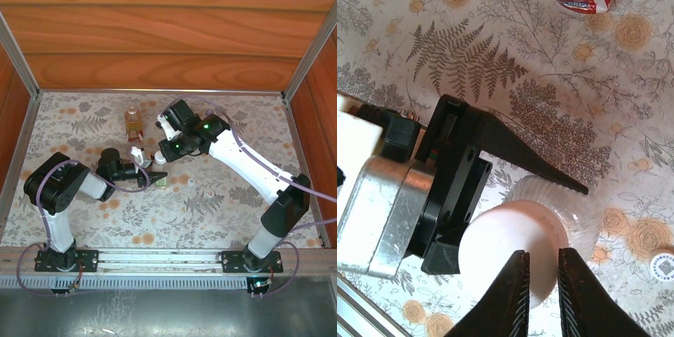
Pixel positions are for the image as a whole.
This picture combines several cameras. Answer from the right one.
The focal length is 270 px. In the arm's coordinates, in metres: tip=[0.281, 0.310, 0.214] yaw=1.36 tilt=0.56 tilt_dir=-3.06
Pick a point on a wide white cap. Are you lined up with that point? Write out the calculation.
Wide white cap: pixel (493, 254)
Where the gripper would land: (545, 262)
Offset right in the picture ≈ -0.019 m
Offset up in the picture ≈ 0.002 m
Picture right, in the arm's axes = (cos(yaw), sin(yaw)) = (cos(1.36), sin(1.36)) = (0.209, 0.978)
Picture up, in the arm's axes = (-sin(yaw), cos(yaw)) = (-0.978, 0.209)
Move = offset right × picture right + offset up × picture up = -0.019 × (0.209, 0.978) + 0.002 × (-0.978, 0.209) = (-0.006, -0.018) m
New position = tip + move = (0.281, 0.310) + (-0.006, -0.018) = (0.275, 0.292) m
Length of the move = √((-0.006)² + (-0.018)²) = 0.019 m
Lined up (within 0.02 m)? 0.019 < 0.02, so yes
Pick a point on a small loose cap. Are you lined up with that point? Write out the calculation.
Small loose cap: pixel (665, 265)
Where the gripper would land: (545, 262)
Offset right in the picture ≈ 0.086 m
Offset up in the picture ≈ -0.053 m
Picture right, in the arm's axes = (cos(yaw), sin(yaw)) = (cos(1.36), sin(1.36)) = (0.209, 0.978)
Picture up, in the arm's axes = (-sin(yaw), cos(yaw)) = (-0.978, 0.209)
Move = offset right × picture right + offset up × picture up = 0.086 × (0.209, 0.978) + (-0.053) × (-0.978, 0.209) = (0.070, 0.073) m
New position = tip + move = (0.281, 0.310) + (0.070, 0.073) = (0.351, 0.383) m
Length of the move = √(0.070² + 0.073²) = 0.101 m
Lined up (within 0.02 m)? 0.101 ≥ 0.02, so no
